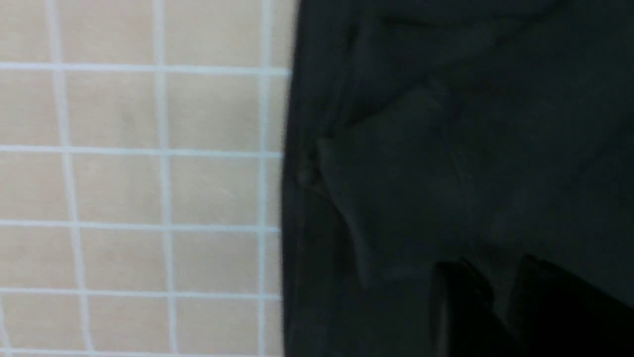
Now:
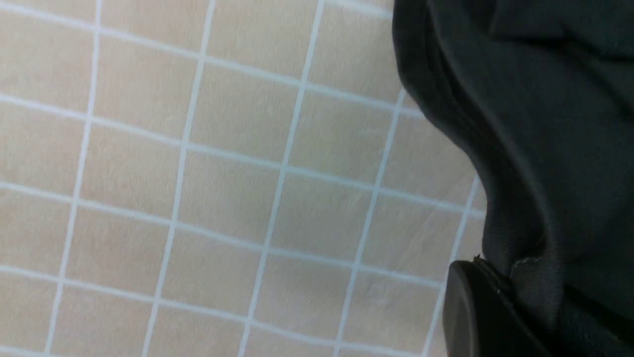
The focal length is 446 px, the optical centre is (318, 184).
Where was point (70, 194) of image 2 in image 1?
out of view
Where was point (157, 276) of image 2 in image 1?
out of view
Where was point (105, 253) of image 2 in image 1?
out of view
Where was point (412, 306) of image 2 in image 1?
out of view
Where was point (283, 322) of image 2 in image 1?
out of view
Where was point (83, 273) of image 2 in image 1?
out of view
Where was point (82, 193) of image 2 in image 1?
out of view
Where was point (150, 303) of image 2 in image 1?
out of view
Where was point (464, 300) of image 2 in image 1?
on the gripper
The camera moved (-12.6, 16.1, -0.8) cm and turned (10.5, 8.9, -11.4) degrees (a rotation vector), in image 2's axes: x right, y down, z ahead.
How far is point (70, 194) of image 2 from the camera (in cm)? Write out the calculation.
Same point in image 1: out of view, so can't triangulate
Depth ≈ 22.3 cm
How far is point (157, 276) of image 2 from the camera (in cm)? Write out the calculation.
Same point in image 1: out of view, so can't triangulate
Depth ≈ 23.1 cm
